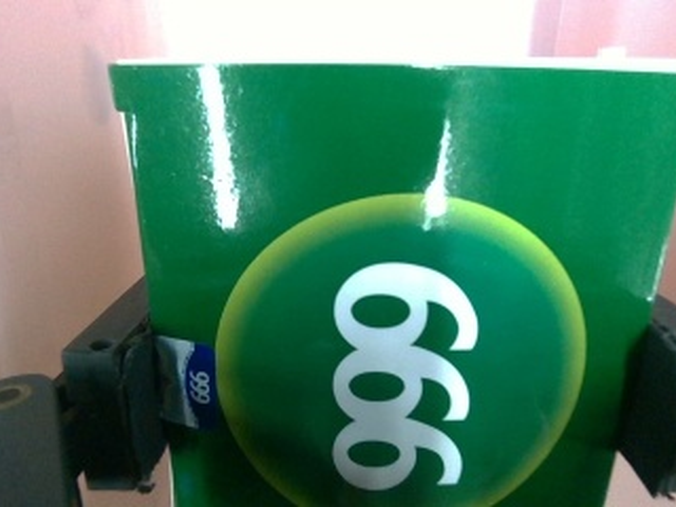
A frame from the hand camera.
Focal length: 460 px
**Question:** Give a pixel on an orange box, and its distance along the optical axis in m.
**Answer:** Orange box not found

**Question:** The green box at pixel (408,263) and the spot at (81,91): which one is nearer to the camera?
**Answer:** green box at pixel (408,263)

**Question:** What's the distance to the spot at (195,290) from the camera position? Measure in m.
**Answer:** 0.068

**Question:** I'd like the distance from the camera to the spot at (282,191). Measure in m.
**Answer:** 0.063

